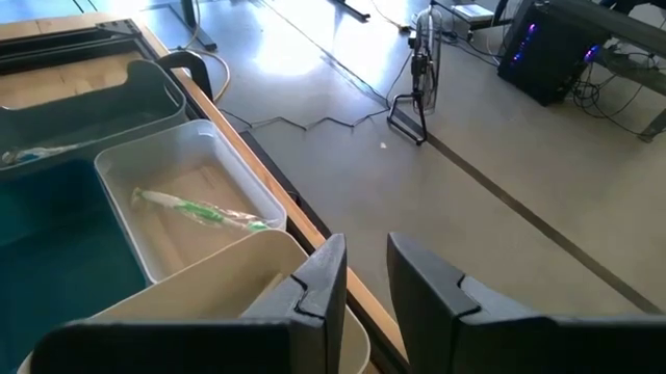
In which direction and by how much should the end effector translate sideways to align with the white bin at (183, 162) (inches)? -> left: 8.1
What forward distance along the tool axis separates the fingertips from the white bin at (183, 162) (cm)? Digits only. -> 30.3
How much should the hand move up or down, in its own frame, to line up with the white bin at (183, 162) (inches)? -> down: 2.5
